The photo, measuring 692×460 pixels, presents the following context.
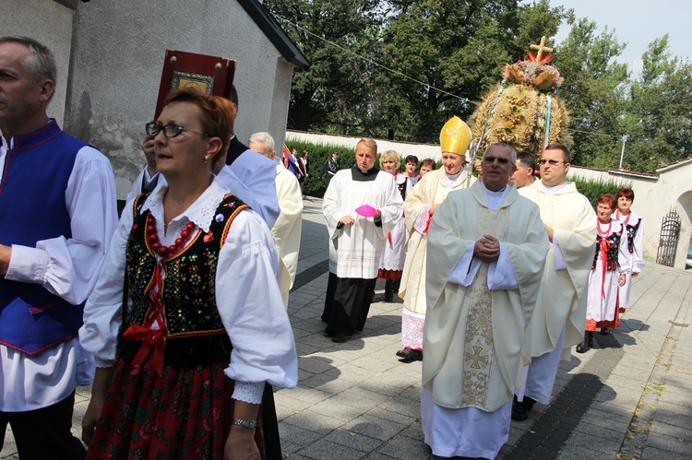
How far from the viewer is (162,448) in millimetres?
2219

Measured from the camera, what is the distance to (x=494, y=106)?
7059 millimetres

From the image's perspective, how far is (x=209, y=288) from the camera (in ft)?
7.38

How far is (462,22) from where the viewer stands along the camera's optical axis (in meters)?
46.3

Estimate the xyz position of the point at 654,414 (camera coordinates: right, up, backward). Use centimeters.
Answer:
(271, -162, -612)

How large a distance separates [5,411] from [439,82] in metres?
46.1

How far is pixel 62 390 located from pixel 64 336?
215mm

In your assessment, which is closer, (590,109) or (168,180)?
(168,180)

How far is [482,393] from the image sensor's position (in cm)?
445

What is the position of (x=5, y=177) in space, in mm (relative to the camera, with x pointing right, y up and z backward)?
(-1330, 206, -2723)

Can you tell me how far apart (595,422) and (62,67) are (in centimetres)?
544

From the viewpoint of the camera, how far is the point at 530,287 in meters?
4.58

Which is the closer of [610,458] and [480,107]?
[610,458]

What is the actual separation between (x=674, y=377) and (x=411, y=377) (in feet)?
10.7

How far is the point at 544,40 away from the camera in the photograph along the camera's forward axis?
768 cm

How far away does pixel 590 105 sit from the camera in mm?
58500

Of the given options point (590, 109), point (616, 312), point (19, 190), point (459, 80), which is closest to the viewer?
point (19, 190)

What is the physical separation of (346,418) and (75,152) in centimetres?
297

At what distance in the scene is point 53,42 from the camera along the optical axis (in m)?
5.94

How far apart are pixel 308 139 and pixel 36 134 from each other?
100 feet

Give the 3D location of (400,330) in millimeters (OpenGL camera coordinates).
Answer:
(653, -1196, -8273)

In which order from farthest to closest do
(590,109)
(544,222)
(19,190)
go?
(590,109), (544,222), (19,190)

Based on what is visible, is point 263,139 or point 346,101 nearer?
point 263,139
